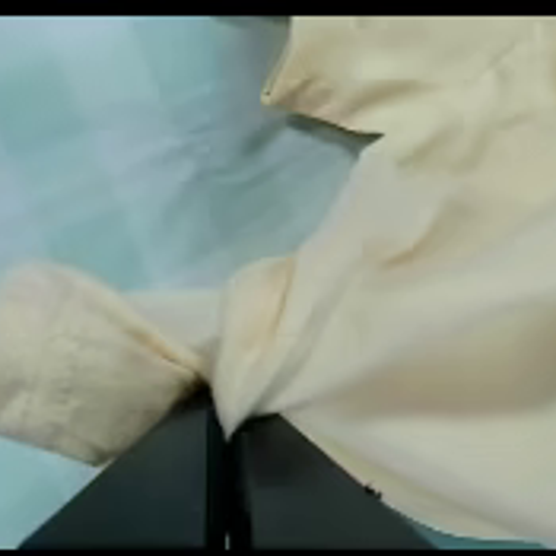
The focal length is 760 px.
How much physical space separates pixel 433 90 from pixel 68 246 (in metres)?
0.19

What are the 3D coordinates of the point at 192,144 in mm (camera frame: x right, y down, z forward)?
(-41, -65, 369)

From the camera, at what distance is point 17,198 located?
0.35 meters

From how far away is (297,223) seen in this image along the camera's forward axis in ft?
1.24

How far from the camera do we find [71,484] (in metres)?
0.34

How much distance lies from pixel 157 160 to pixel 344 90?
0.315 feet

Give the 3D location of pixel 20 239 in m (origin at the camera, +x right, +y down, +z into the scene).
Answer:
(-0.118, -0.018, 0.346)

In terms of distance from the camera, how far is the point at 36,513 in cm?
33.7

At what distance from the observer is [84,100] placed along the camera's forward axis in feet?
1.17

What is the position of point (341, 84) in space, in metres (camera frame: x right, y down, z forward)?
(0.030, -0.093, 0.370)

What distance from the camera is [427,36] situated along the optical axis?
38.2 cm

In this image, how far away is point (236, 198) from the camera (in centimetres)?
37.2

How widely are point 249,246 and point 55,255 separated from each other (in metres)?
0.09

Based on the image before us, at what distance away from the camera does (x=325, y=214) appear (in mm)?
382

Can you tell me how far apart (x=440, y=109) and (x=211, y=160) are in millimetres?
115

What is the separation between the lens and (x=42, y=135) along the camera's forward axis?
13.85 inches

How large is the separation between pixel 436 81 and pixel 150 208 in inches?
6.05

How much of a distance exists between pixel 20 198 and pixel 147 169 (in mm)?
60
